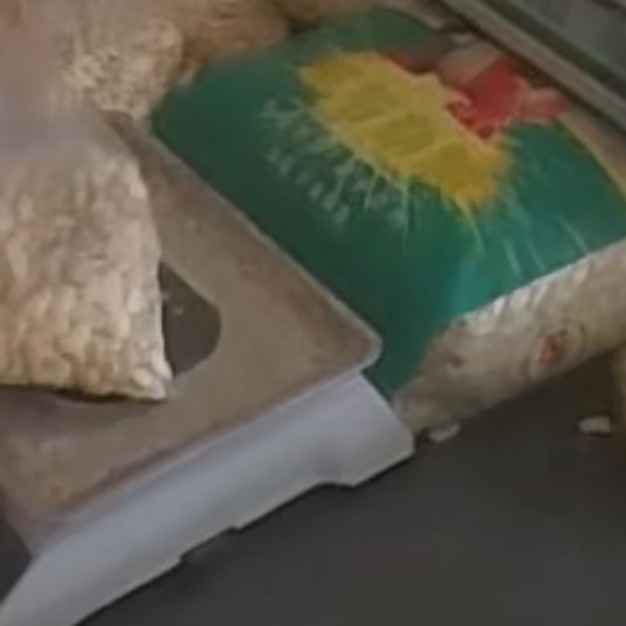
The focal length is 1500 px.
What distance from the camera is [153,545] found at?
88.1 cm

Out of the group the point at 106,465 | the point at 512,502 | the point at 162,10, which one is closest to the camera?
the point at 106,465

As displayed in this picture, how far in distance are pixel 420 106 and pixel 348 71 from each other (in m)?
0.067

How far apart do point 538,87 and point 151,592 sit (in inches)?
17.83

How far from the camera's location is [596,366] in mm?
1042

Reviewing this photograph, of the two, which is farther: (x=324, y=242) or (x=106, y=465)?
(x=324, y=242)

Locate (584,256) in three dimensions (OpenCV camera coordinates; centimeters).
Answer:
(18.2, -3.8, 99.3)

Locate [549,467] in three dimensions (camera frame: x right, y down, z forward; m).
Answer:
(0.159, 0.104, 0.994)

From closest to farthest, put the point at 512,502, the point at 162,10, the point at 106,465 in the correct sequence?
the point at 106,465 → the point at 512,502 → the point at 162,10

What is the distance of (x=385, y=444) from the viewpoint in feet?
3.159

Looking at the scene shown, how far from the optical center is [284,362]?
0.924m

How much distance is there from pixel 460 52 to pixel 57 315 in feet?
1.305

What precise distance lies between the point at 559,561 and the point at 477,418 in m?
0.119

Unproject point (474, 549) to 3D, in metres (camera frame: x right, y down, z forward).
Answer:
(0.104, 0.153, 0.957)

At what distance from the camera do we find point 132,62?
46.32 inches

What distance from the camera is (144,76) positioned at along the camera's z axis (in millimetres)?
1182

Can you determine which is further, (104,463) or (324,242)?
(324,242)

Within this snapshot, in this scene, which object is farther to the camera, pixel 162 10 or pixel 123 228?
pixel 162 10

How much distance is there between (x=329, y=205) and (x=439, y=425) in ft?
0.564

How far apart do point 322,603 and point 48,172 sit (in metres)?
0.315

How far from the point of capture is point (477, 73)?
109.1cm

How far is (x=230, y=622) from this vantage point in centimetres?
91.7

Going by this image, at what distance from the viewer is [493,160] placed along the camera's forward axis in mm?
1045
